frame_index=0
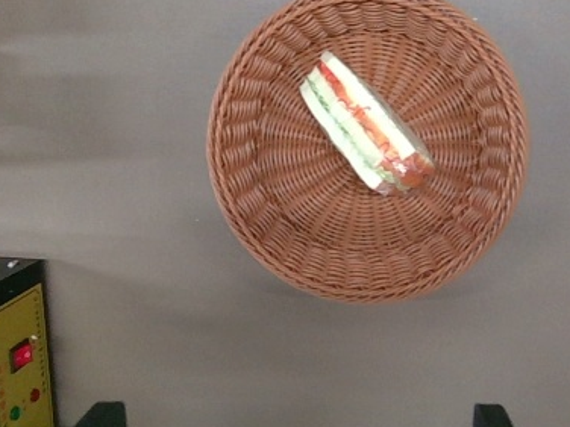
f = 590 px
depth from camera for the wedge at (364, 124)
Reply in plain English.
From the viewpoint of this photo, the wedge at (364, 124) is 48.1 centimetres away.

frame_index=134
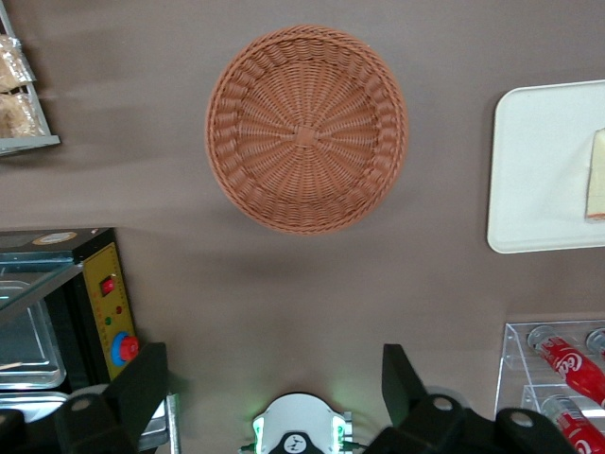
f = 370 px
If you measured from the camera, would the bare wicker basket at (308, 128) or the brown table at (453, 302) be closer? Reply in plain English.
Looking at the bare wicker basket at (308, 128) and the brown table at (453, 302), the camera sits closer to the bare wicker basket.

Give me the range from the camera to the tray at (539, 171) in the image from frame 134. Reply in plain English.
The tray at (539, 171) in the image from frame 134 sits 58.5 centimetres from the camera.

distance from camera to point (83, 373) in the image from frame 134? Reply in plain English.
From where the picture was taken, point (83, 373) in the image from frame 134 is about 60.8 centimetres away.

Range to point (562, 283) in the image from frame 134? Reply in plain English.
Point (562, 283) in the image from frame 134 lies at roughly 64.5 centimetres from the camera.

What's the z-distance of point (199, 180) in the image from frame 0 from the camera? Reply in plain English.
Measured from the camera, point (199, 180) in the image from frame 0 is 62.3 centimetres away.

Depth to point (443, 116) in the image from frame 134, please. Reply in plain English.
Measured from the camera, point (443, 116) in the image from frame 134 is 56.6 centimetres away.

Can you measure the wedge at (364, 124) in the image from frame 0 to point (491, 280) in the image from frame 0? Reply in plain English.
The actual distance between the wedge at (364, 124) in the image from frame 0 and point (491, 280) in the image from frame 0 is close to 23.7 centimetres.

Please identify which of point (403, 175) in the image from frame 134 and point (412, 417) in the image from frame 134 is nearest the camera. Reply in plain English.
Depth-wise, of point (403, 175) in the image from frame 134 and point (412, 417) in the image from frame 134, the nearer is point (412, 417) in the image from frame 134.

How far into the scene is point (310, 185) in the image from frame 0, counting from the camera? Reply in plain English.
The camera's distance to point (310, 185) in the image from frame 0 comes out to 59.1 centimetres.

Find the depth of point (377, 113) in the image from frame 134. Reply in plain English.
The camera is separated from point (377, 113) in the image from frame 134 by 54.7 centimetres.

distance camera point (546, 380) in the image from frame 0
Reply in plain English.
Point (546, 380) in the image from frame 0 lies at roughly 60.8 centimetres from the camera.

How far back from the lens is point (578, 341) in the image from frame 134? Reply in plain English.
From where the picture was taken, point (578, 341) in the image from frame 134 is about 67.7 centimetres away.

